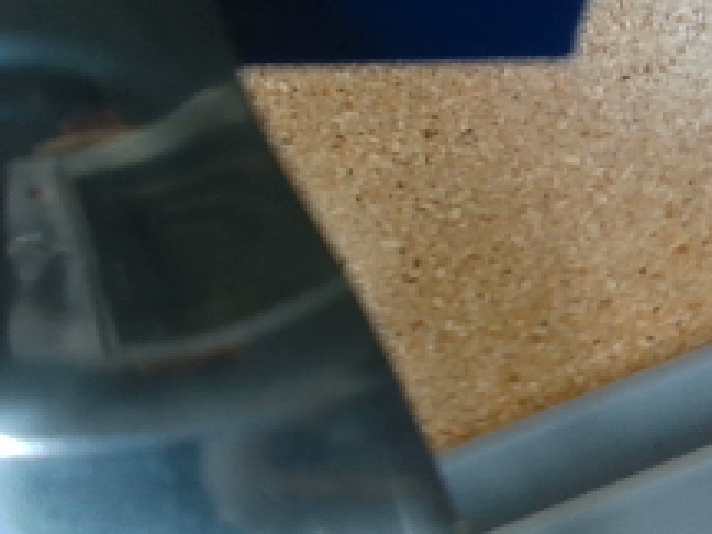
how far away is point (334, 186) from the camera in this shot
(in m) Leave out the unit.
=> 0.208
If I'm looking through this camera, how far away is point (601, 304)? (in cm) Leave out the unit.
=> 20.5
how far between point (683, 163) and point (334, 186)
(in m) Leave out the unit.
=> 0.069
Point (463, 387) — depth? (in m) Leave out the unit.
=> 0.207
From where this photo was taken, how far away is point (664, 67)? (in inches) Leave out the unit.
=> 8.0
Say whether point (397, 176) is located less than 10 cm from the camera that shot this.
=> no
